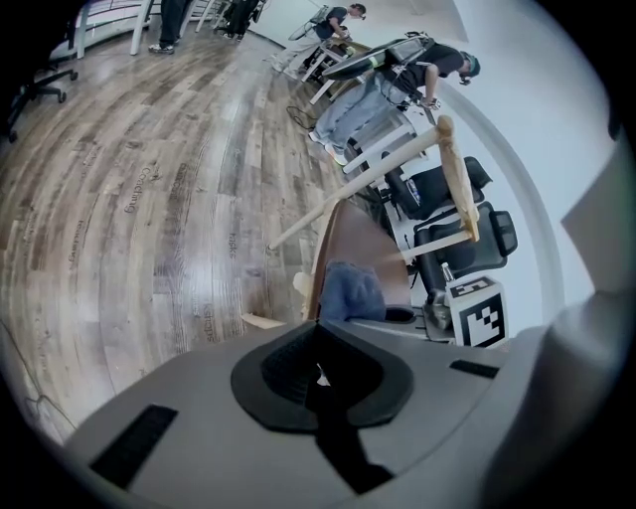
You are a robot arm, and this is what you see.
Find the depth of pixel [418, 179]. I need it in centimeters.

116.4cm

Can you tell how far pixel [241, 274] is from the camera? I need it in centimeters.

52.2cm

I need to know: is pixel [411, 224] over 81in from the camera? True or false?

false

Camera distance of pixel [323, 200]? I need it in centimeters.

98.5cm

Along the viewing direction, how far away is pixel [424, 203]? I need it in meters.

1.075m

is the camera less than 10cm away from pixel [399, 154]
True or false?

false

